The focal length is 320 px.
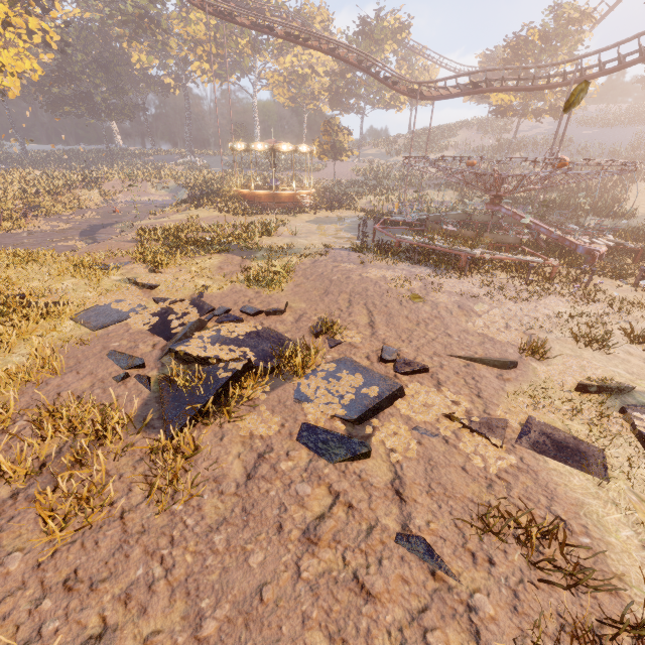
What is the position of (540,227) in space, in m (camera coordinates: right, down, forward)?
(10.29, -4.49, 15.20)

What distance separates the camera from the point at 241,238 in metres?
15.9

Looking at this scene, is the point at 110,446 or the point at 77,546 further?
the point at 110,446

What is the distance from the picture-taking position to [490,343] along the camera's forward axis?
8172mm

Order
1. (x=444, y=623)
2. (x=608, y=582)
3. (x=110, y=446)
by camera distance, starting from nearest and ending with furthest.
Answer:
(x=444, y=623)
(x=608, y=582)
(x=110, y=446)

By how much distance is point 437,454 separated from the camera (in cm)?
497

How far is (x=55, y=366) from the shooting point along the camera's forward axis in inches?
248

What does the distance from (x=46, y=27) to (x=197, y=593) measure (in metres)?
33.5

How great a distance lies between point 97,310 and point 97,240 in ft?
37.9

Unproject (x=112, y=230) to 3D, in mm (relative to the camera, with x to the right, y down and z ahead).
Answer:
(-13347, -5857, 20484)

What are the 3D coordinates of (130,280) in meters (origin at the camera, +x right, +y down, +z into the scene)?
(-6.34, -1.38, 10.65)

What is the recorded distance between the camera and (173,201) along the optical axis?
35.3 m

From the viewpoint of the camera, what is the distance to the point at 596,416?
580 cm

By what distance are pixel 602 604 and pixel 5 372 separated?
9451 mm

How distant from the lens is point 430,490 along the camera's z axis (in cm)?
441

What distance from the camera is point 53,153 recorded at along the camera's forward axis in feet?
193

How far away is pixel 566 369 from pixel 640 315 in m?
4.33

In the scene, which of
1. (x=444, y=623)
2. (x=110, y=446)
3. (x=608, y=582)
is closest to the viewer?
(x=444, y=623)

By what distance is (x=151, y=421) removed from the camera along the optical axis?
17.7 feet

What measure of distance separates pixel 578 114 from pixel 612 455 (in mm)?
82975

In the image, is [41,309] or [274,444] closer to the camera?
[274,444]

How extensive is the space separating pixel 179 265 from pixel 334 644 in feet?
38.8

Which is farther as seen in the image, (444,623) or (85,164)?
(85,164)
